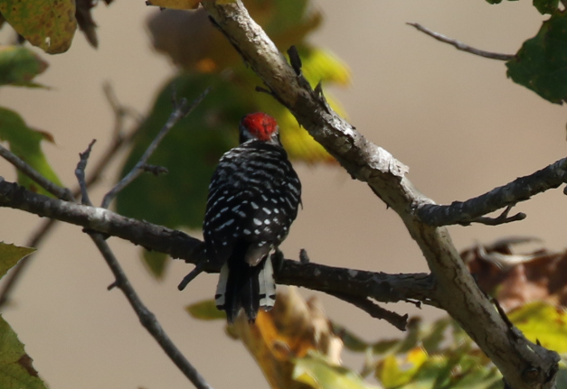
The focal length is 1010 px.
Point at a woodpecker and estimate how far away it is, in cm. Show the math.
Position in the image: (250, 217)
Endpoints: (231, 321), (262, 114)
Apparent span = √((262 − 231)² + (321 − 114)²) = 209 px
Actual span ≈ 16.9 cm
Distance = focal length × actual span / apparent span = 1010 × 16.9 / 209 = 81.7 cm
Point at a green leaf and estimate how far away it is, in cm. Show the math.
Position in the image: (184, 152)
Endpoints: (149, 220), (222, 79)
Apparent span = √((222 − 149)² + (220 − 79)²) = 159 px
Actual span ≈ 13.8 cm
Distance = focal length × actual span / apparent span = 1010 × 13.8 / 159 = 87.7 cm
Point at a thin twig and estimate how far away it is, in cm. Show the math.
Position in the image: (153, 145)
Endpoints: (102, 207), (207, 87)
Apparent span = √((207 − 102)² + (207 − 87)²) = 159 px
Actual span ≈ 12.3 cm
Distance = focal length × actual span / apparent span = 1010 × 12.3 / 159 = 78.1 cm
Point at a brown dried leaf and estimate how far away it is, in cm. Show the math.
Position in the image: (191, 41)
Endpoints: (149, 18), (234, 62)
Apparent span = √((234 − 149)² + (62 − 18)²) = 96 px
Actual span ≈ 8.3 cm
Distance = focal length × actual span / apparent span = 1010 × 8.3 / 96 = 87.3 cm
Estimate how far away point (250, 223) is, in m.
0.790
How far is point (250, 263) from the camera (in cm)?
75.7
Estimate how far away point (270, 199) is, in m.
0.832
